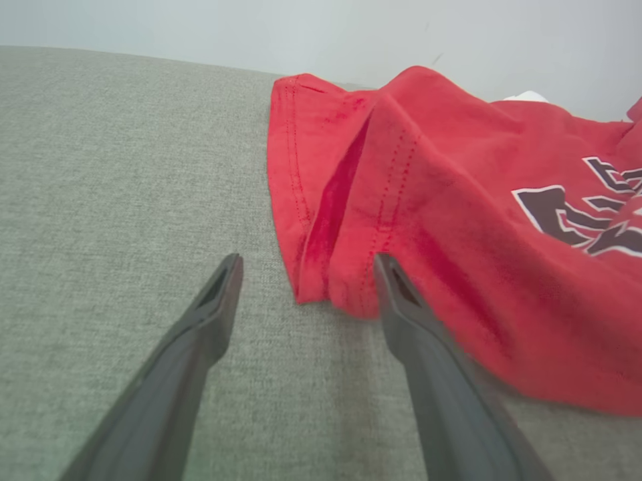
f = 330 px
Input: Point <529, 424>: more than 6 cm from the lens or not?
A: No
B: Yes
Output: B
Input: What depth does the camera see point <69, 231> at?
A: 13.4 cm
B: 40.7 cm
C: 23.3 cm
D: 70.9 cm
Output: A
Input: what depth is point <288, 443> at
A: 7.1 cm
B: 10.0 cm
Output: B
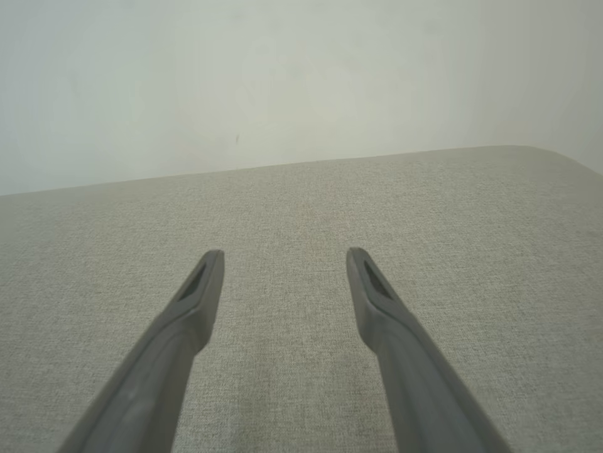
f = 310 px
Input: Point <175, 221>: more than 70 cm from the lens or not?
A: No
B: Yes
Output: A
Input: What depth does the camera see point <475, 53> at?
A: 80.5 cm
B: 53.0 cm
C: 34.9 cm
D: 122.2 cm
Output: B
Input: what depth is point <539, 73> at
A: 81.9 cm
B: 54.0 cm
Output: B
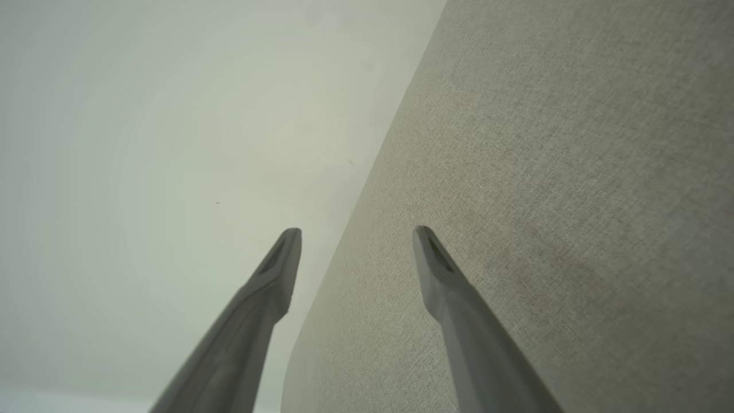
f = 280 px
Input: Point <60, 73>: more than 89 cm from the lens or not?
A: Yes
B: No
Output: B
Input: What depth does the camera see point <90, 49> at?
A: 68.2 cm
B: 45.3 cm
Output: B
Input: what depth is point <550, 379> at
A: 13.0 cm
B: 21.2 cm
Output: A
